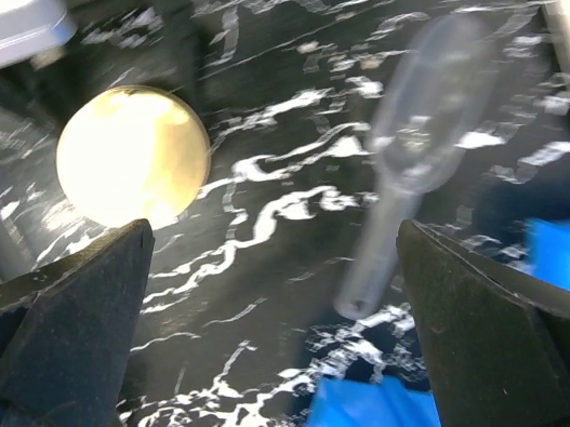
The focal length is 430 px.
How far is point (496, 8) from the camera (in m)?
0.320
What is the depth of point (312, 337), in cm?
34.8
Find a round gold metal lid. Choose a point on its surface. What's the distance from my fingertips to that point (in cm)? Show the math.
Where the fingertips would meet: at (273, 227), depth ≈ 14.9 cm
Round gold metal lid: at (134, 148), depth ≈ 24.3 cm
Ahead = object depth - fingertip depth = 24.3 - 14.9 = 9.4 cm
Right of the fingertips ≈ -8.1 cm
Down from the fingertips ≈ -3.3 cm
Straight-line distance = sqrt(ahead^2 + right^2 + down^2) = sqrt(9.4^2 + (-8.1)^2 + (-3.3)^2) = 12.8 cm
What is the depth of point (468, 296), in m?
0.092
